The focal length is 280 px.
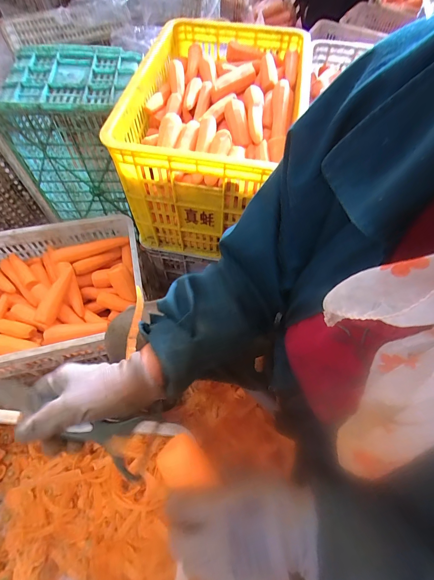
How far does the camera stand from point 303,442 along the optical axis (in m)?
0.38

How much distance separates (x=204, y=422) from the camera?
2.176ft

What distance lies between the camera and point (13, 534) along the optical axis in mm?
662

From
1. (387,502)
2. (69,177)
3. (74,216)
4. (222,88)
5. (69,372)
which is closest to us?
(387,502)

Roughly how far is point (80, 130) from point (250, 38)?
501 mm

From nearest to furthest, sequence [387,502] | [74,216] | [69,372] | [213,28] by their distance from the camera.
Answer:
[387,502] < [69,372] < [213,28] < [74,216]

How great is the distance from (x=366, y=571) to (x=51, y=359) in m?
0.69

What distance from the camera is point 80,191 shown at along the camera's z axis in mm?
904

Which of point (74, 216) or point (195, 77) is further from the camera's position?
point (74, 216)

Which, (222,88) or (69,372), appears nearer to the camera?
(69,372)

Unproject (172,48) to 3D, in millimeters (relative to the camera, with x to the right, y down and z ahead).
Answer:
(-112, -611, 718)

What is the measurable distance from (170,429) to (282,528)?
0.30 meters

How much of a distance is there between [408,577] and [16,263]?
3.257ft

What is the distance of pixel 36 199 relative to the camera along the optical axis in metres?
1.05

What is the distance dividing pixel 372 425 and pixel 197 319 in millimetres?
182

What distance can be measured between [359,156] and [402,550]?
0.29 m

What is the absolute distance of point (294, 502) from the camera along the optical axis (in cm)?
24.3

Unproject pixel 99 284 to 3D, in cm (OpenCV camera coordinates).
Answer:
(-32.2, -1.4, 77.3)

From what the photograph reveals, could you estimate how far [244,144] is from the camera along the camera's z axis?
58.6 cm

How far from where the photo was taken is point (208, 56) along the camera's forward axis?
2.382 ft

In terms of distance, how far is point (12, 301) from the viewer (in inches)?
30.80

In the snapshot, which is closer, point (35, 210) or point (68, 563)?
point (68, 563)

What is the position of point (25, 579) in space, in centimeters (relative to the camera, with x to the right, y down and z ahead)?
(-42.4, 64.1, 62.8)
